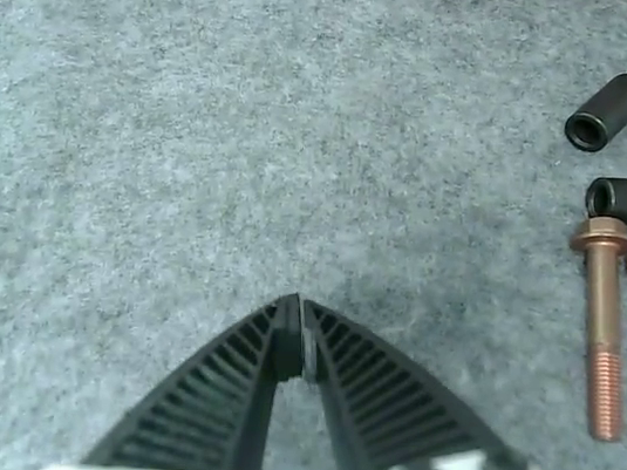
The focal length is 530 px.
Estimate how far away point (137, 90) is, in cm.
21.8
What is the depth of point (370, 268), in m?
0.190
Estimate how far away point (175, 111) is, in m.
0.215
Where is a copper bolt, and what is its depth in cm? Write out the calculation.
Position in the image: (601, 237)
Edges: (599, 217), (622, 432)
Size in pixels = √((622 - 599)² + (432 - 217)²) = 216 px
Actual size ≈ 7.2 cm
Distance = focal length × actual size / size in pixels = 530 × 7.2 / 216 = 17.7 cm
